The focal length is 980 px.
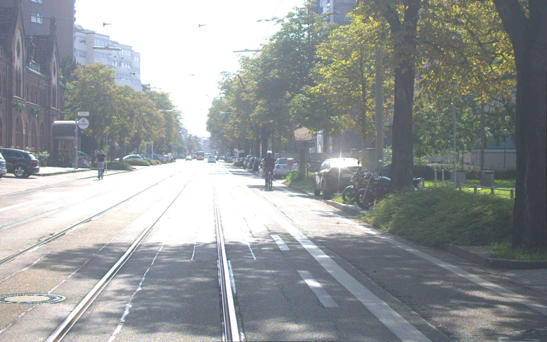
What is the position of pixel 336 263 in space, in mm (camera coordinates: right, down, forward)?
(947, 1400, 14367)

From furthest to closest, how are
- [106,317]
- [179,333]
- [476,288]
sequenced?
[476,288] → [106,317] → [179,333]

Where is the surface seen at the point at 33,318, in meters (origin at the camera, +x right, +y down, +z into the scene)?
(-2.22, 1.40, 9.09)

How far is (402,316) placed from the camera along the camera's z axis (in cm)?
963

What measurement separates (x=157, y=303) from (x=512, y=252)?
7229 mm

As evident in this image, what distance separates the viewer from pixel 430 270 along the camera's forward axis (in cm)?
1382

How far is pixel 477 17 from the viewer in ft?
82.0

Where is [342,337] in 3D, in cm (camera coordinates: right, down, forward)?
(60, 143, 825)

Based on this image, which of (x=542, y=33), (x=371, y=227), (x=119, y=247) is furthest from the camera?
(x=371, y=227)

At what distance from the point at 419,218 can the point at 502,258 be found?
6.17m

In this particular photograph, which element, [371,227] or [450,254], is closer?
[450,254]

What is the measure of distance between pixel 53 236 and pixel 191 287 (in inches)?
292

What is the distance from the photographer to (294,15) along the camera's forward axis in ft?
178

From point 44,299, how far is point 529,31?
879 cm

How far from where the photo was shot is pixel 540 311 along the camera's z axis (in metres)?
10.3

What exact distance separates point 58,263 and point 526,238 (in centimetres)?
711

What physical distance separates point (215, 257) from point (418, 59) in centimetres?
1128

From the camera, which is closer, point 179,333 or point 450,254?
point 179,333

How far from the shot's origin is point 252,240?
17907mm

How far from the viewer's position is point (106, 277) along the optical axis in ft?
40.8

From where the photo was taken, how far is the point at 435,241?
60.6ft

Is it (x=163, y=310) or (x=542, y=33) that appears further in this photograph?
(x=542, y=33)

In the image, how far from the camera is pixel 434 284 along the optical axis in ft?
40.3
